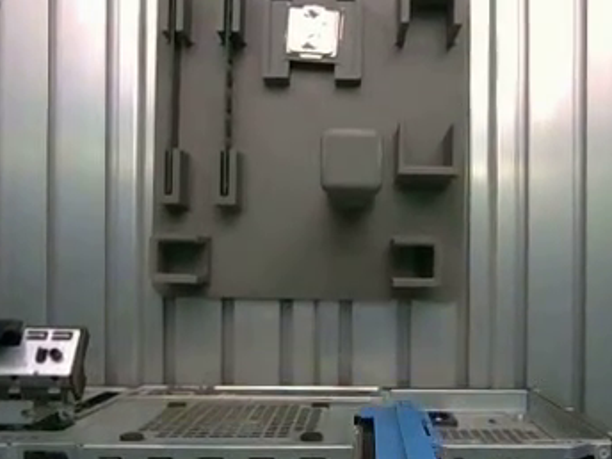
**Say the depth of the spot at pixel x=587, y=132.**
0.472 meters from the camera.

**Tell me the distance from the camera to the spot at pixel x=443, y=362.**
0.465 meters, roughly.

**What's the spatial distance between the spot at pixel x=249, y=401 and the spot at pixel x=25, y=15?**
It comes to 0.307 meters.

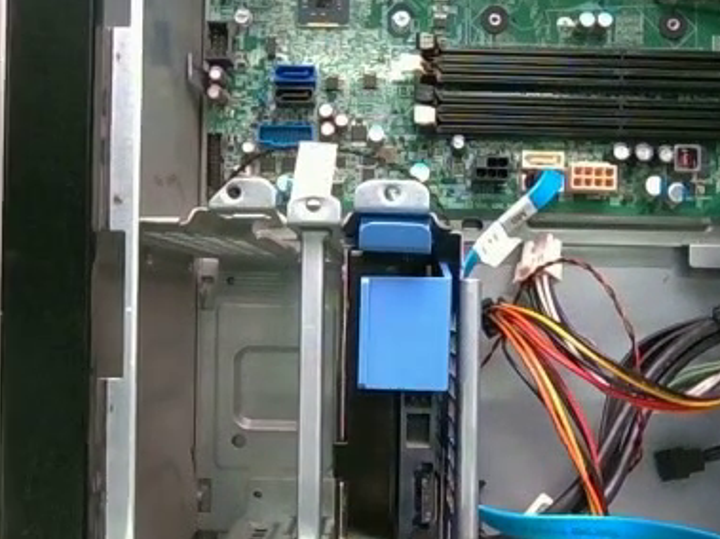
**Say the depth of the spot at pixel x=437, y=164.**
0.312 meters from the camera.

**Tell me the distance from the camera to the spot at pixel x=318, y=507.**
0.173 meters, roughly.

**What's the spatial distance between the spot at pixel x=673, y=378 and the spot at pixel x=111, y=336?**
It comes to 0.206 meters.

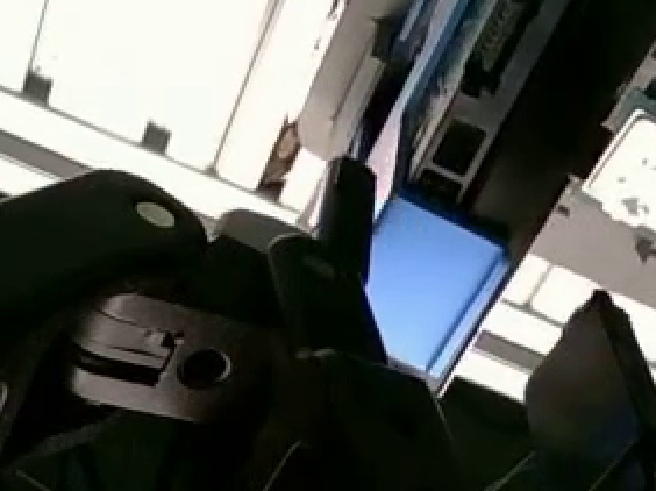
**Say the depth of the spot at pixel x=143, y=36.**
0.295 meters from the camera.

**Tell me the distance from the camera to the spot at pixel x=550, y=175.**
0.138 meters, roughly.

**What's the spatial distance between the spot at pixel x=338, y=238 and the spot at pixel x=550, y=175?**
It comes to 0.034 meters.

